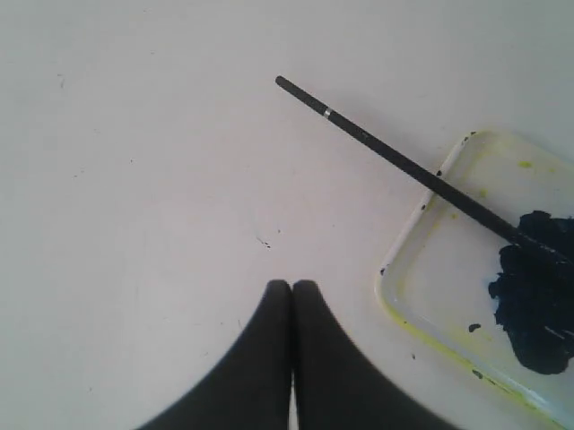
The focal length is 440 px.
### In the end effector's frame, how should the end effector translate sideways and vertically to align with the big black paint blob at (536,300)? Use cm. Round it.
right 20 centimeters, down 13 centimeters

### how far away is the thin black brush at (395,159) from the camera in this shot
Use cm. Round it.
37 centimeters

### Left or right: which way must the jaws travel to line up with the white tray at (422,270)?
right

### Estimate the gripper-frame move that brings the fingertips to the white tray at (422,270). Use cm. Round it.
right 11 centimeters, down 12 centimeters, forward 22 centimeters

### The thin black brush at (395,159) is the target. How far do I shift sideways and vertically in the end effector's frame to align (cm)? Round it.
right 9 centimeters, down 3 centimeters

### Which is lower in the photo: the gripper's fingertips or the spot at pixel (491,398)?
the spot at pixel (491,398)

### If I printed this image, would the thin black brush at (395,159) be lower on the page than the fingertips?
no

